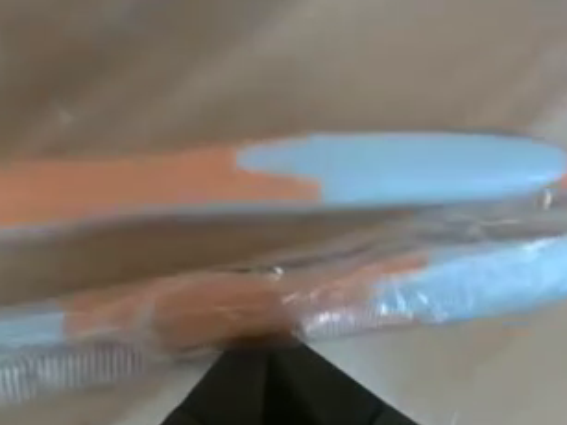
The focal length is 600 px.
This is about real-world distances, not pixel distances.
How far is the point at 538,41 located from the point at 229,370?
0.066 m

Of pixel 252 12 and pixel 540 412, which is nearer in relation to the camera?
pixel 252 12

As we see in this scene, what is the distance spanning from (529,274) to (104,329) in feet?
0.245

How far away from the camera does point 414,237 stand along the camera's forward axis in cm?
10.6

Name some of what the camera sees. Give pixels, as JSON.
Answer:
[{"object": "clear-wrapped orange-and-pale-blue toothbrush", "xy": [168, 307]}]

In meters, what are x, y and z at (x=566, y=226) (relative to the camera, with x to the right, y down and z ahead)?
(0.049, 0.003, 0.112)

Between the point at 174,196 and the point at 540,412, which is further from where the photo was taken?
the point at 540,412

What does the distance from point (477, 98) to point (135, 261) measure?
0.185ft

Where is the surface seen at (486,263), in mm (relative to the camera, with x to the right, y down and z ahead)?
(35, 9, 109)

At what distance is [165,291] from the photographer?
0.303 feet

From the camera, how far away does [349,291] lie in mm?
102

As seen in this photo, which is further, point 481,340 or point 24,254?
point 481,340

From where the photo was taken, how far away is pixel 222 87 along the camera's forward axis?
7.9cm

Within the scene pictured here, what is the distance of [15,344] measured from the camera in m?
0.086

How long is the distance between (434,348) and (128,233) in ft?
0.194

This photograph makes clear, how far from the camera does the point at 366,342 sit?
10.6 centimetres

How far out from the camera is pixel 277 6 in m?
0.079

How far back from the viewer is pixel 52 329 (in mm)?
87
